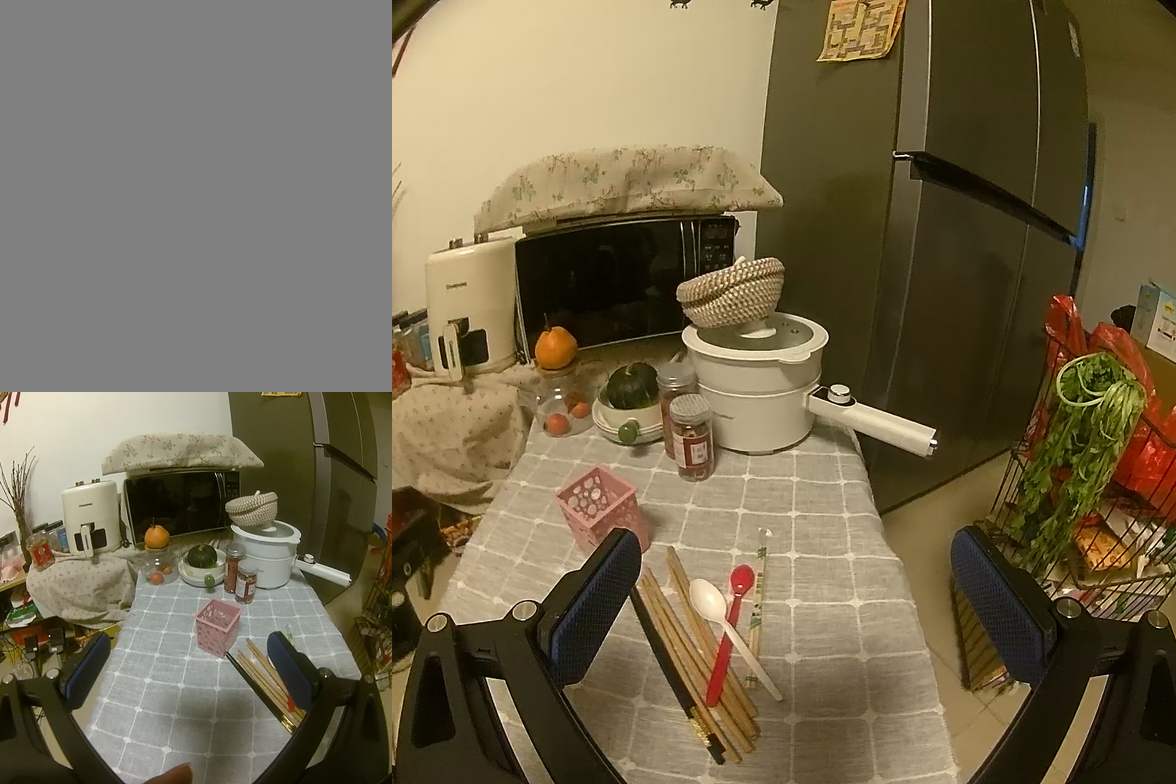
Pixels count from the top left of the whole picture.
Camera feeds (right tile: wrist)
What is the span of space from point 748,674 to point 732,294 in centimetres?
47.2

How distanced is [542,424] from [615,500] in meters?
0.331

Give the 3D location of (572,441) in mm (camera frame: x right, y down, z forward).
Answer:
(-377, 82, 579)

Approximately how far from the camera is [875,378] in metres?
0.690

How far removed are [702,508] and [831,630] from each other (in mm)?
241

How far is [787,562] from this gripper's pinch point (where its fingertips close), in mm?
321

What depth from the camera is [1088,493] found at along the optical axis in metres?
0.252

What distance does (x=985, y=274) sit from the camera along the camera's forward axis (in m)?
0.665

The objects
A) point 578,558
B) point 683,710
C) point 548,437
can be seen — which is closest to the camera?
point 683,710

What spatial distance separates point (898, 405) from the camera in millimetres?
699

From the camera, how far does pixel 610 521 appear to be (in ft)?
1.108

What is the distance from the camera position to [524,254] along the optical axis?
0.518m

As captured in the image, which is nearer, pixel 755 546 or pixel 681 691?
pixel 681 691

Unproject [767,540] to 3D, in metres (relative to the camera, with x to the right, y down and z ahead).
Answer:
(-0.021, 0.184, 0.437)

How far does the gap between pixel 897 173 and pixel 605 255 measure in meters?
0.535

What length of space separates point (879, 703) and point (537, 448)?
0.643 meters

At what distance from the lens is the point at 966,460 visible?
0.997 meters

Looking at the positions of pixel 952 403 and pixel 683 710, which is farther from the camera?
pixel 952 403

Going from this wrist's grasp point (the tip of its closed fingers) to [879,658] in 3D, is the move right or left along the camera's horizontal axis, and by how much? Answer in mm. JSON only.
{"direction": "right", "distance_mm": 87}

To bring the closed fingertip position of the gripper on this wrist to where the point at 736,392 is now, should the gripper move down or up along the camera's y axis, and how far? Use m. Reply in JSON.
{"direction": "up", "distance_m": 0.047}

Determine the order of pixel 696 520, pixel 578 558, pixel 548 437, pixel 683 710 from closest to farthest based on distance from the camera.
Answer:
pixel 683 710, pixel 578 558, pixel 696 520, pixel 548 437

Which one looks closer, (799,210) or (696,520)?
(696,520)

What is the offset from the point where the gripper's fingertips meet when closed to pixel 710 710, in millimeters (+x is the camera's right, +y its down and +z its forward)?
(-75, 231, 109)

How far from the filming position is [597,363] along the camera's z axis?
701mm

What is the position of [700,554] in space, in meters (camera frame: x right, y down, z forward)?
(-0.102, 0.194, 0.410)

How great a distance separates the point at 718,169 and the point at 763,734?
829mm

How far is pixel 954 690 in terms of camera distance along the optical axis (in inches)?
18.19
